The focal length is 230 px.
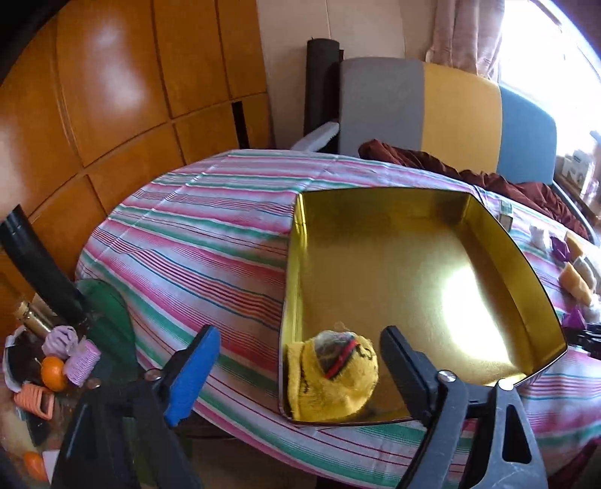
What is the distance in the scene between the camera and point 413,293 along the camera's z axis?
0.227 m

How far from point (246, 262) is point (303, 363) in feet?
0.568

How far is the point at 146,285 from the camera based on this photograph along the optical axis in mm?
272

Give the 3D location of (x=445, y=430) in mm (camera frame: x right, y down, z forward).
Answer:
(41, 47, 42)

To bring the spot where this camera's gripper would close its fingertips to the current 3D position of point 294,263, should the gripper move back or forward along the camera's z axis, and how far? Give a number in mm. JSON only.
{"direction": "forward", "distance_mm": 102}

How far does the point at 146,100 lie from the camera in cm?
50.2

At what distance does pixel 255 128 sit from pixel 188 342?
1199mm

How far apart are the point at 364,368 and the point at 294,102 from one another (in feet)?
4.658

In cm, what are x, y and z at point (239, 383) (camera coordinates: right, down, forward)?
(-5.2, 10.4, 17.9)

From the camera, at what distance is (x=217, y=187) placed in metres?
0.473

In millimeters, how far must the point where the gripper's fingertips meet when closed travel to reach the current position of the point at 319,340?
33

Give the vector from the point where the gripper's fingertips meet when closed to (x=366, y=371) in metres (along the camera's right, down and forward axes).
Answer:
(0.043, 0.034, 0.001)

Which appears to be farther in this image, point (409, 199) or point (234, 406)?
point (409, 199)

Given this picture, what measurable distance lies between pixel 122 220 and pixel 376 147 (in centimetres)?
66.9

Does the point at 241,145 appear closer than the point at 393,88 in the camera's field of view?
No

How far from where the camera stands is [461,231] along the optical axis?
0.950ft

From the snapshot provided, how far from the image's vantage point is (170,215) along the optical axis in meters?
0.410

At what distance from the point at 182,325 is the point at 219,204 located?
264 mm

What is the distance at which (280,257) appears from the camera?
290 mm

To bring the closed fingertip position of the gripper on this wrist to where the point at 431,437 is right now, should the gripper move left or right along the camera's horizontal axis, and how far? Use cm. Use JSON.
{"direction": "right", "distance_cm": 3.6}

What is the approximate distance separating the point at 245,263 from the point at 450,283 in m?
0.253

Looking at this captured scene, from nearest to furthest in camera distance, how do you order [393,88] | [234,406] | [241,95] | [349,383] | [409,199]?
1. [349,383]
2. [234,406]
3. [409,199]
4. [393,88]
5. [241,95]

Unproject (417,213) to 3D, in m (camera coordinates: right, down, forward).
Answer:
(0.180, -0.076, 0.312)

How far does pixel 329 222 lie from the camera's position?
12.84 inches

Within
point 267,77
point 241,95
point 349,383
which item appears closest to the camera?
point 349,383

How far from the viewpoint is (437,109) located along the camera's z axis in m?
0.669

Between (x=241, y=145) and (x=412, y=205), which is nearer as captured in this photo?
(x=412, y=205)
